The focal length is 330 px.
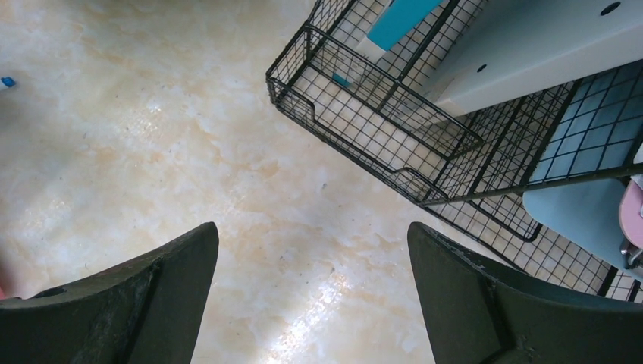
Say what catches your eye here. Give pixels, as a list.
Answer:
- wire rack (364, 121)

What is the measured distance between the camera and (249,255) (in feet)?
1.049

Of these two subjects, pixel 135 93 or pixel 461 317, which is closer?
pixel 461 317

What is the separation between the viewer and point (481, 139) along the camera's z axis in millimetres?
271

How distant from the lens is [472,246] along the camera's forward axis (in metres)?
0.341

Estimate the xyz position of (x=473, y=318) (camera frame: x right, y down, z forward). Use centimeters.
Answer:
(4.1, 3.6, 8.7)

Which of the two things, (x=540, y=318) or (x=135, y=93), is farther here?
(x=135, y=93)

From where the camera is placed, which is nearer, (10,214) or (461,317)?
(461,317)

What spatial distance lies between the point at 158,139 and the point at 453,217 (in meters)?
0.312

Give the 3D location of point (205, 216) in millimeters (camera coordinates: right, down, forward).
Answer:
(-114, 32, 321)

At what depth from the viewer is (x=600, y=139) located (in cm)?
15.5

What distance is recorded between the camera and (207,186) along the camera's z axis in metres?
0.324

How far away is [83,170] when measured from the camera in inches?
12.40

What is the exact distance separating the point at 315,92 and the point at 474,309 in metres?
0.293

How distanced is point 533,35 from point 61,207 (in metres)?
0.413

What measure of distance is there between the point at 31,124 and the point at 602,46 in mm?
446

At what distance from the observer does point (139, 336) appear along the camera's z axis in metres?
0.082

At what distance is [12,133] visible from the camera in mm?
313
